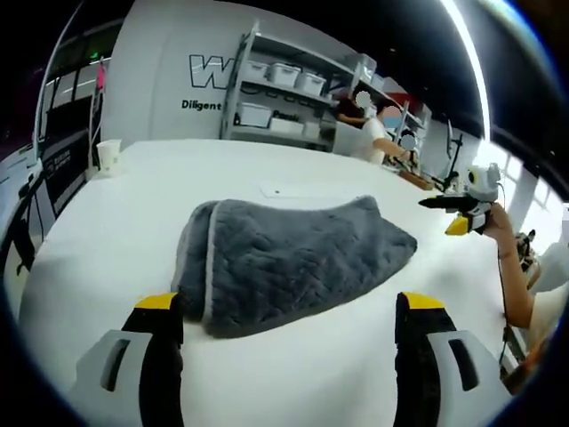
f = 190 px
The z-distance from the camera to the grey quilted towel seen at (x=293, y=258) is nineteen centimetres.
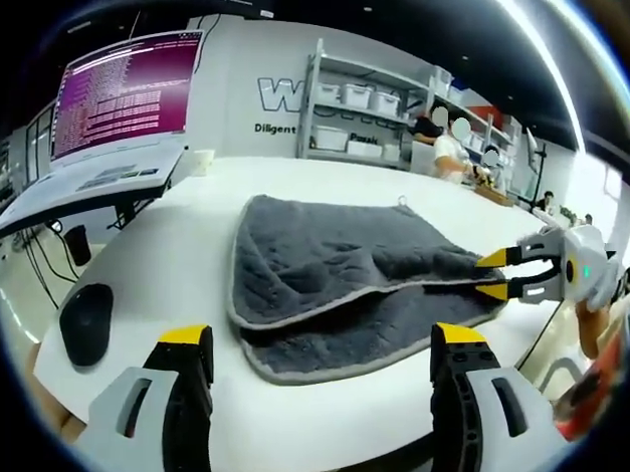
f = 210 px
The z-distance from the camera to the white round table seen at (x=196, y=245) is twenty-six centimetres.
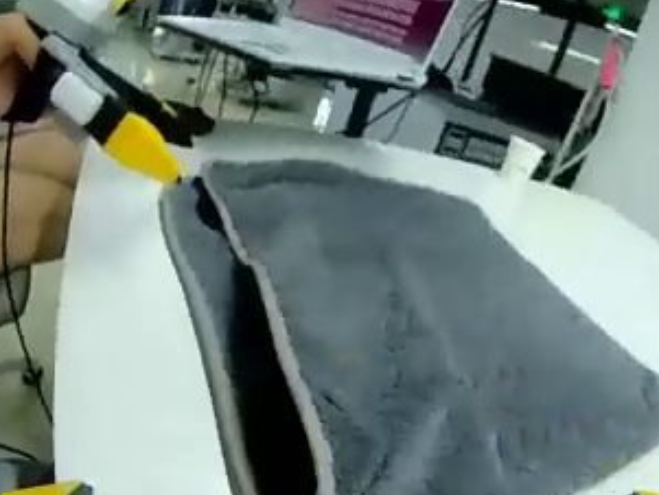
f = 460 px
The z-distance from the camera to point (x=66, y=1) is twenty-three centimetres.
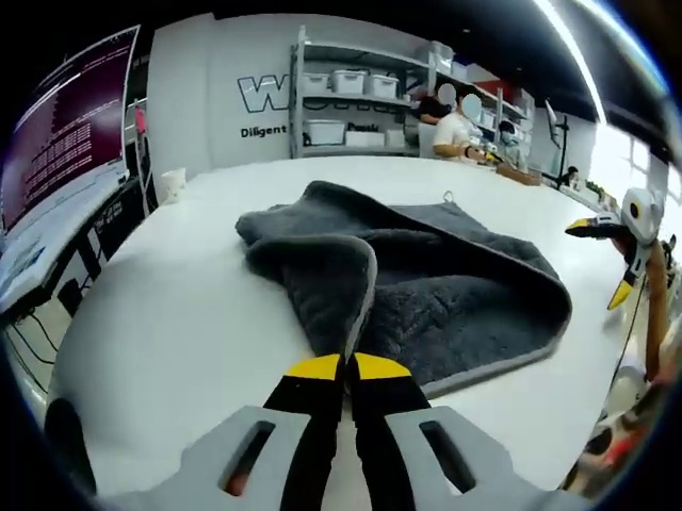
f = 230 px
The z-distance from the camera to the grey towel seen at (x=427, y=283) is seventeen centimetres.
